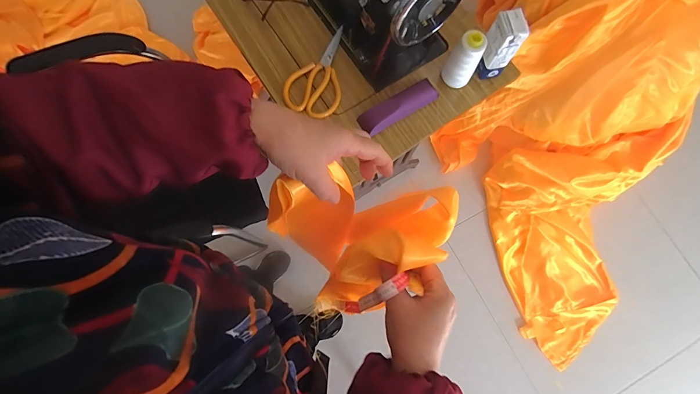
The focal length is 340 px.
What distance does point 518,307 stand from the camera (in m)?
1.250

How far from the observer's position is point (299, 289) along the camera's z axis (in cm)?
121.3

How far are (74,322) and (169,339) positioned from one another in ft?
0.159

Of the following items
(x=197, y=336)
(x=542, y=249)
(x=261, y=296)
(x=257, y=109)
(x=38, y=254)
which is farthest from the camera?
(x=542, y=249)

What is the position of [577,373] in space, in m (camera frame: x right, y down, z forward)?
(0.830, 0.644, 1.226)

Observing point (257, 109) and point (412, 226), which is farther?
point (412, 226)

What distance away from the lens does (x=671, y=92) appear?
0.904 metres

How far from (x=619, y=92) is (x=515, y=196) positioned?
470 mm

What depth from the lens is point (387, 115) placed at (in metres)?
0.587

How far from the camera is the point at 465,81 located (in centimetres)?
61.2

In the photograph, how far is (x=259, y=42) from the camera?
65.3cm

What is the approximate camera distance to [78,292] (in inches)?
7.18

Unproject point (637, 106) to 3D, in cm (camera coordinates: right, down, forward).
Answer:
(80.0, -25.3, 93.7)

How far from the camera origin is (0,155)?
22.7 cm

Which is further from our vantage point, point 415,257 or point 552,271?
point 552,271

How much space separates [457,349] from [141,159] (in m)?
1.303

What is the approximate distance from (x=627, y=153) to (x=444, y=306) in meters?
1.210

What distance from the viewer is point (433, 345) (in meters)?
0.300

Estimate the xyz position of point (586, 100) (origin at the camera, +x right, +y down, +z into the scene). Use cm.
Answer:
(66.4, -27.1, 94.5)

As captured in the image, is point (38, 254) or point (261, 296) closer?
point (38, 254)

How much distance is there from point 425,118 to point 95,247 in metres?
0.545

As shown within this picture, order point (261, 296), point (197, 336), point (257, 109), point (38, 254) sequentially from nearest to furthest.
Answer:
1. point (38, 254)
2. point (197, 336)
3. point (257, 109)
4. point (261, 296)

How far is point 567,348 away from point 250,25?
143.0 centimetres
